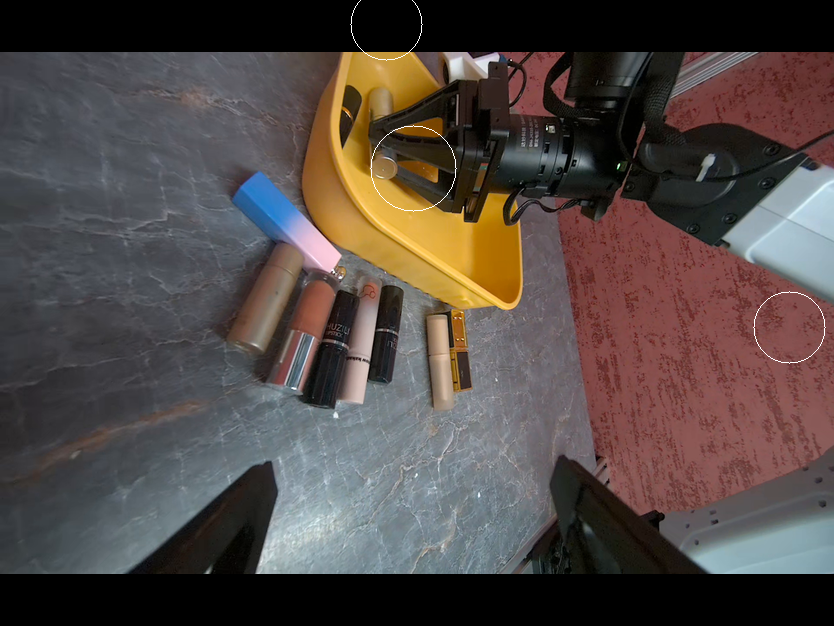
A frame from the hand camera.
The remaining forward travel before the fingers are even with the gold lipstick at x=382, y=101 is 24 cm.
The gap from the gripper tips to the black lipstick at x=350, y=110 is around 26 cm.
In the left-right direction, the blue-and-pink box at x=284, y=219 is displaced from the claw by 8 cm left.
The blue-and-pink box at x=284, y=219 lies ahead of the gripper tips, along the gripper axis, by 13 cm.
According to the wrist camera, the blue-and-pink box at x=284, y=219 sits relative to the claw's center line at 5 cm up.
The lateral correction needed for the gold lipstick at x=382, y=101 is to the left.
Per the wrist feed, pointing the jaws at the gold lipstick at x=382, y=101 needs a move up.
